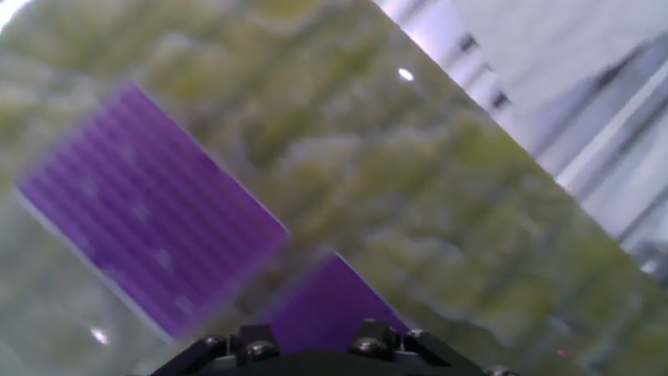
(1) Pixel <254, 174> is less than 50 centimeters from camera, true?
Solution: yes
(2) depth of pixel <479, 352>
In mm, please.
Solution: approx. 345 millimeters
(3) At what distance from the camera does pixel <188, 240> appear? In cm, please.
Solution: approx. 28.7 centimeters
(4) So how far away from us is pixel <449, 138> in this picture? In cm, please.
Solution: approx. 34.6 centimeters
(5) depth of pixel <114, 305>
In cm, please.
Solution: approx. 32.7 centimeters
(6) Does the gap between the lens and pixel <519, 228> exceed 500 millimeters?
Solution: no
